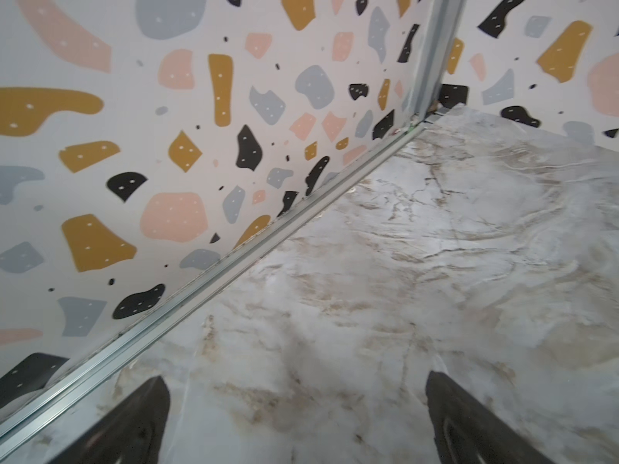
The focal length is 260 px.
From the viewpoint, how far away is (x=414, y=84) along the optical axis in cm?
41.6

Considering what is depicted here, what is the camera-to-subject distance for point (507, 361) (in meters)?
0.177

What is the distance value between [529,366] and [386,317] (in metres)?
0.093

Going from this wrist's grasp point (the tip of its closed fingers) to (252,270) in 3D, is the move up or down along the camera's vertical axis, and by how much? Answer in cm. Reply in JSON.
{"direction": "up", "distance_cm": 2.2}

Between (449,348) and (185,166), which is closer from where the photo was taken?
(449,348)

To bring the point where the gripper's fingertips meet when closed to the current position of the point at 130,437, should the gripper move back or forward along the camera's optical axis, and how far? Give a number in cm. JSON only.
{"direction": "back", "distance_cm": 2.2}

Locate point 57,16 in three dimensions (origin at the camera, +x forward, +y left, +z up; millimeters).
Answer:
(138, 135, 108)

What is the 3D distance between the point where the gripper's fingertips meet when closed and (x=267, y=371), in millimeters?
95

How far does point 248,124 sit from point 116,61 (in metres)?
0.107

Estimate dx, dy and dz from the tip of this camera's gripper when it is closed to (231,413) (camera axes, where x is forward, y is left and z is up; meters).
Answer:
(0.068, 0.045, -0.054)

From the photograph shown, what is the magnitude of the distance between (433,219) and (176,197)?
0.243 meters

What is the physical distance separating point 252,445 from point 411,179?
0.274m

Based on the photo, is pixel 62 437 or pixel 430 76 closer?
pixel 62 437

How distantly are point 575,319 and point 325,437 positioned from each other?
196 millimetres

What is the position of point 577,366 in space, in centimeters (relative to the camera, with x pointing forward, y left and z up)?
(17.4, -17.6, -8.2)

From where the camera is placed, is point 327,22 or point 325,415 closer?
point 325,415

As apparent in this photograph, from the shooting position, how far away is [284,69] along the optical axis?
0.249 m

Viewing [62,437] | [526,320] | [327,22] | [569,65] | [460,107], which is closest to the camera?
[62,437]

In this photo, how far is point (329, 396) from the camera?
0.165 m

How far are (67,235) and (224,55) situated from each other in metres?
0.172

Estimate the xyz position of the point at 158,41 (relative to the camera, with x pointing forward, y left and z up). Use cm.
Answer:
(17.3, 10.1, 11.7)

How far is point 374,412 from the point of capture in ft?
0.522

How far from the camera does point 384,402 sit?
0.163 metres

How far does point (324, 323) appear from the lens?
197 mm

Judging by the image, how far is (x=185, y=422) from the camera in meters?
0.157

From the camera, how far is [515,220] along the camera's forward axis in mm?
257

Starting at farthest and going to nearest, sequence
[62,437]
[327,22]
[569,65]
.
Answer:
[569,65] > [327,22] > [62,437]
